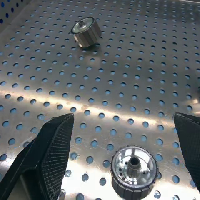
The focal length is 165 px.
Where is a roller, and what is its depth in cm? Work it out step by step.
Position in the image: (134, 170)
Edges: (111, 172), (157, 172)
Apparent size = 157 - 111 = 46 px
Physical size ≈ 3.7 cm
Distance = focal length * physical size / apparent size = 165 * 3.7 / 46 = 13.3 cm
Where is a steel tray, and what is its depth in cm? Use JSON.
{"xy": [149, 62], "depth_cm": 22.8}
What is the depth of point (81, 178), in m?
0.15
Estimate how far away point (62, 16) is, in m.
0.29
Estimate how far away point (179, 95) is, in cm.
19.9
